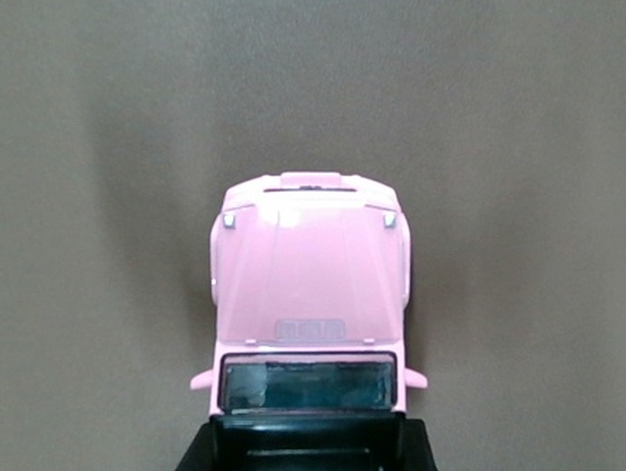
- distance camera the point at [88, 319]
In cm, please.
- I'd say 16.8 cm.
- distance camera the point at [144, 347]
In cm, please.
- I'd say 16.9 cm.
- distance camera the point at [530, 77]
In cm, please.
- I'd say 15.5 cm.
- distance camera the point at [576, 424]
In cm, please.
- I'd say 16.8 cm.
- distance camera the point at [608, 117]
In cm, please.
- I'd say 15.6 cm.
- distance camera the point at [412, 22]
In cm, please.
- I'd say 15.4 cm.
